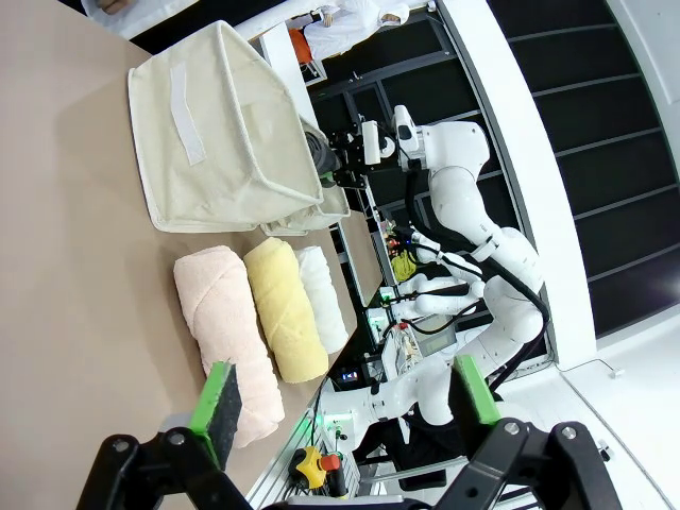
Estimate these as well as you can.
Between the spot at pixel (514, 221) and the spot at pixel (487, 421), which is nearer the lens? the spot at pixel (487, 421)
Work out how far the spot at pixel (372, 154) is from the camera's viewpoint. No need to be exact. 0.7 m
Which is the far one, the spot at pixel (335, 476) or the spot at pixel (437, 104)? the spot at pixel (437, 104)
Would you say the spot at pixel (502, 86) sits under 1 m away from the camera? no
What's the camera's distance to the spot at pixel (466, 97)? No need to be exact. 3.8 m
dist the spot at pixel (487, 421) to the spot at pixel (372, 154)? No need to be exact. 0.6 m
